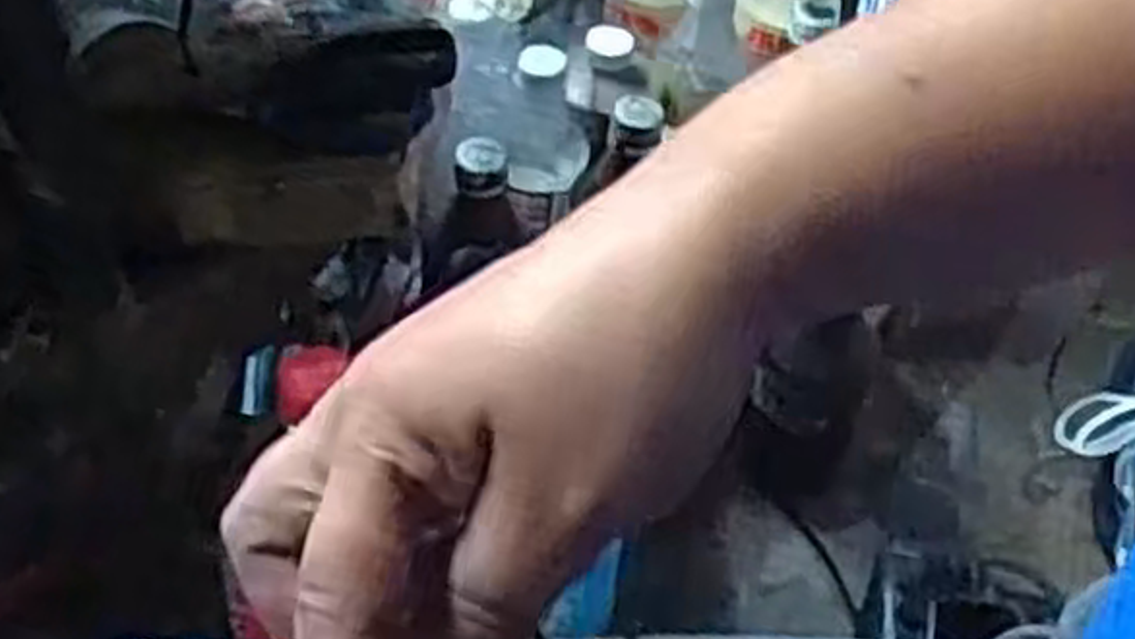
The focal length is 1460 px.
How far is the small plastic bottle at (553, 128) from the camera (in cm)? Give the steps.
Edges: (539, 42), (552, 195)
Actual size ≈ 9.5 cm
Size in pixels = √((552 - 539)² + (195 - 42)²) = 154 px
Distance = focal length · actual size / size in pixels = 1460 · 9.5 / 154 = 90.1 cm
